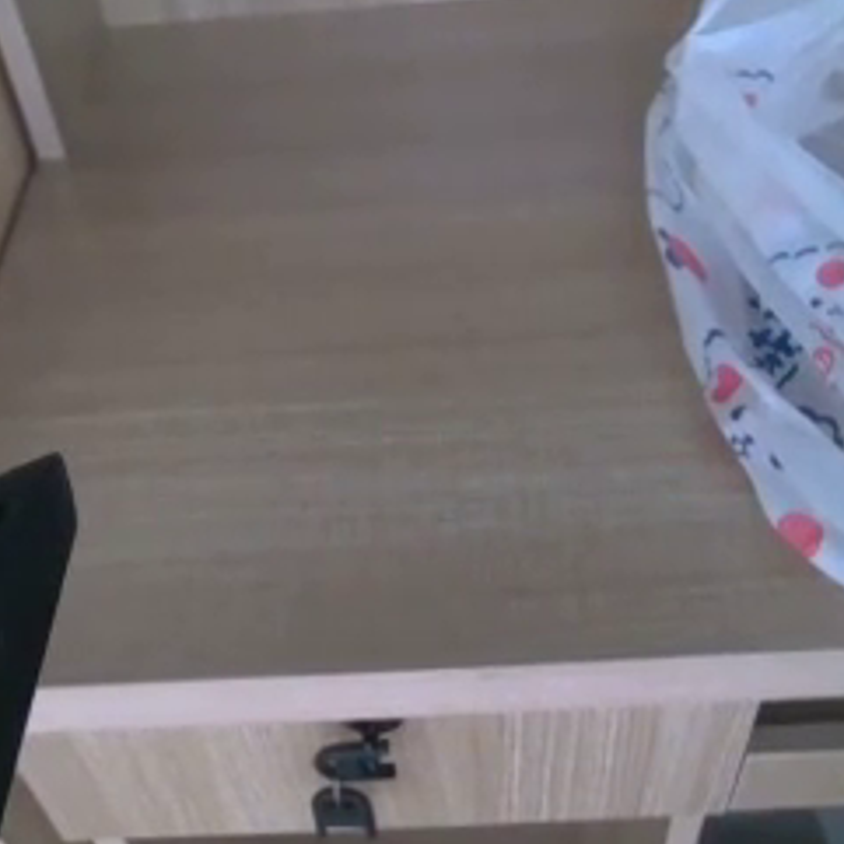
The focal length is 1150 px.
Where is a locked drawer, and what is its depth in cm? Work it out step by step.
Pixel: (611, 761)
Endpoints: (33, 789), (737, 760)
Size in pixels = sqrt((737 - 33)^2 + (789 - 760)^2) = 705 px
True size: about 27.8 cm
Distance from the camera = focal length * true size / size in pixels = 1150 * 27.8 / 705 = 45.3 cm
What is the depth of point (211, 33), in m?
0.629
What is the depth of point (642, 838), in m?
0.622
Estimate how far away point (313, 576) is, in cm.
40.1
